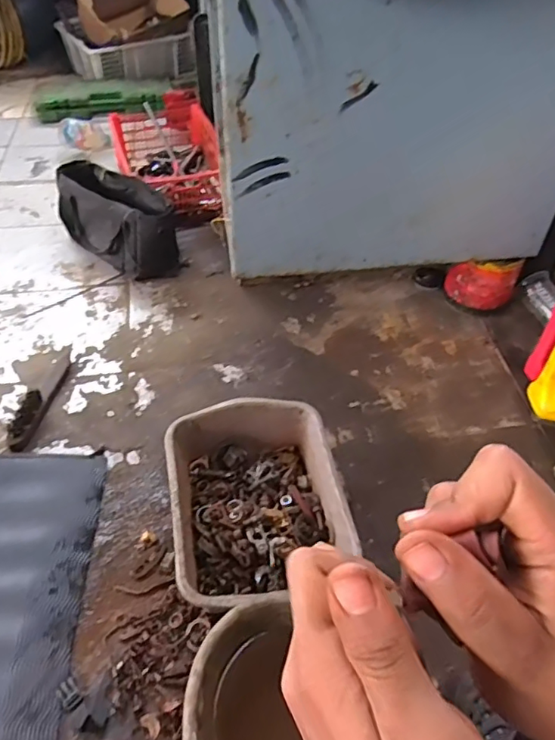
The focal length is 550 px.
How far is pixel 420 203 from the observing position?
41.72 inches

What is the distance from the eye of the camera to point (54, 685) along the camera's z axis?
762 mm

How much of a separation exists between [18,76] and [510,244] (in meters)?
1.937

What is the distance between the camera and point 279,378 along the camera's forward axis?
3.827ft

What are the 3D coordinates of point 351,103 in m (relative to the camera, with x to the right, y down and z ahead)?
(0.117, -0.420, 0.875)

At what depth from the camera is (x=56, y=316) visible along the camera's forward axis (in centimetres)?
127.4

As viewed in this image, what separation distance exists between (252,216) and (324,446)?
1.390 ft

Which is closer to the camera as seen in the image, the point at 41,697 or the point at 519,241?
the point at 41,697

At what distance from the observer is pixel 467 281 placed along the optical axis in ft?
4.097

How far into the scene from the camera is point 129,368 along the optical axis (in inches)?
46.38

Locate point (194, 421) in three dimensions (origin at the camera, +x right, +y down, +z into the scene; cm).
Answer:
(-14.3, 8.9, 95.4)

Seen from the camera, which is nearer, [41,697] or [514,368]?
[41,697]

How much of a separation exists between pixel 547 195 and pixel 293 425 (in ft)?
2.117

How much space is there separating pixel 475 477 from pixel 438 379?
992 millimetres

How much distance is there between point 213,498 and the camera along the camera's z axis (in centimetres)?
92.3

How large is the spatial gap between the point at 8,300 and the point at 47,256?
17.1 centimetres

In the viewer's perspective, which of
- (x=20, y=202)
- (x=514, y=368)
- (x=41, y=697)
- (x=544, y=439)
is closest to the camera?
(x=41, y=697)

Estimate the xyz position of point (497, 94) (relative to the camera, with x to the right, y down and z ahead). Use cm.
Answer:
(36.6, -46.0, 92.7)

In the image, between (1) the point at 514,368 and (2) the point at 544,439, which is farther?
(1) the point at 514,368

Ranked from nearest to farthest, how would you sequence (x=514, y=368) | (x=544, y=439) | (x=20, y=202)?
(x=544, y=439)
(x=514, y=368)
(x=20, y=202)

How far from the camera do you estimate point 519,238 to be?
1.108 meters

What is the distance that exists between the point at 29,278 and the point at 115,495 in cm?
67.0

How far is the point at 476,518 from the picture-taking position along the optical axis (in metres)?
0.208
